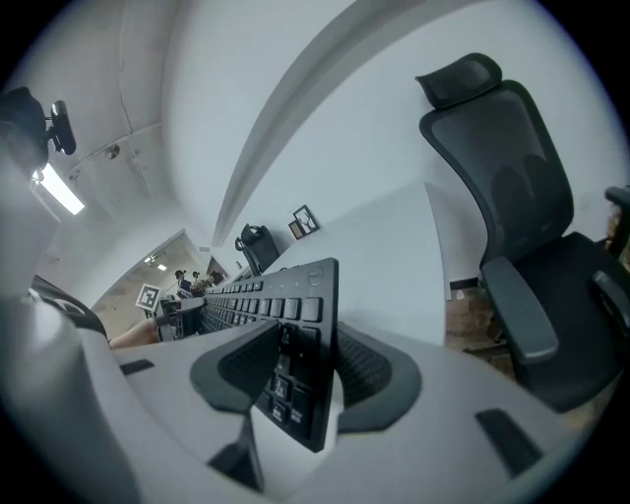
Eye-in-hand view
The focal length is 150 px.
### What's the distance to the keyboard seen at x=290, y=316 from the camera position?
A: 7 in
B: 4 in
B

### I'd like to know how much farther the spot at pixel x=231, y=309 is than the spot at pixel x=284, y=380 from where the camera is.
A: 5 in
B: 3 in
B

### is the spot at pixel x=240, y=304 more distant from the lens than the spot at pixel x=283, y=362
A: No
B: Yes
B

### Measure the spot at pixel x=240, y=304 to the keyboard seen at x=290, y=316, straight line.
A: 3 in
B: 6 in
A

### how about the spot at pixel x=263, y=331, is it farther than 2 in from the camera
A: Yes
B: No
A

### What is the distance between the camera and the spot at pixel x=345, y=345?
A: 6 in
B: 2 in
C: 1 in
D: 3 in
D

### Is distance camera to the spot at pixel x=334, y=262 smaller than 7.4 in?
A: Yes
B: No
A

